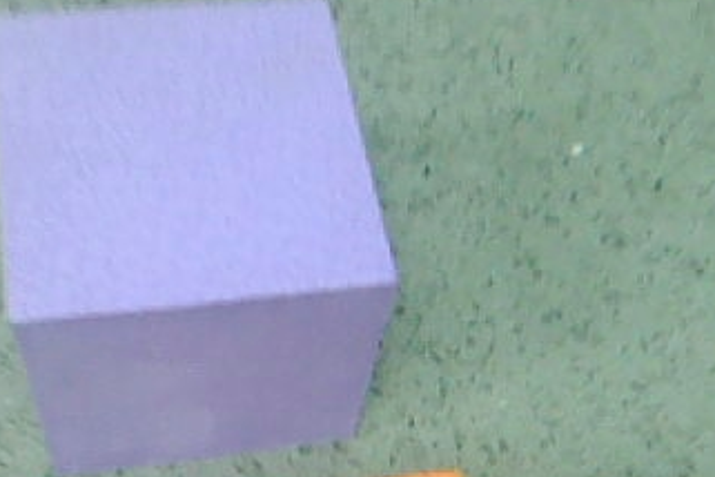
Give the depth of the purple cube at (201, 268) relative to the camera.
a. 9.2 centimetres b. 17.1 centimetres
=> b
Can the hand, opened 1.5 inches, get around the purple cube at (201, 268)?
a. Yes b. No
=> b
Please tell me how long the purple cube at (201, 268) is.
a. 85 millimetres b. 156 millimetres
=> a
